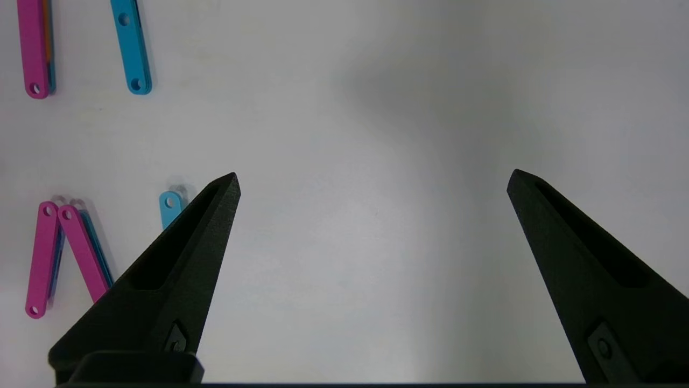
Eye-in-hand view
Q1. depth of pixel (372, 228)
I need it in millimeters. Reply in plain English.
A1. Close to 292 millimeters.

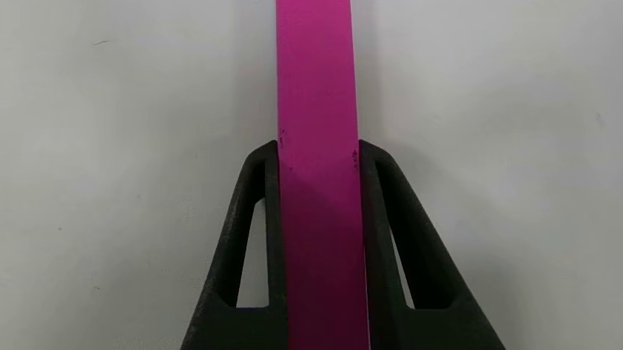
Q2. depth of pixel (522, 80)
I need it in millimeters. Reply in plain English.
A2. Close to 160 millimeters.

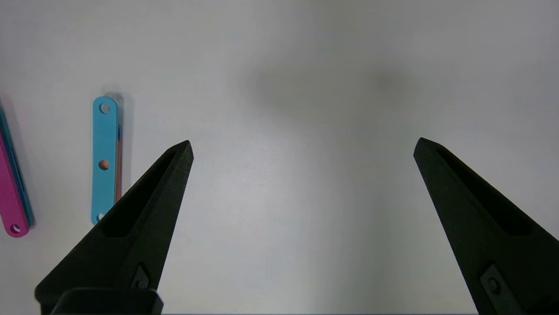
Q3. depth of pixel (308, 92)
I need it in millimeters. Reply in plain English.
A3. Close to 255 millimeters.

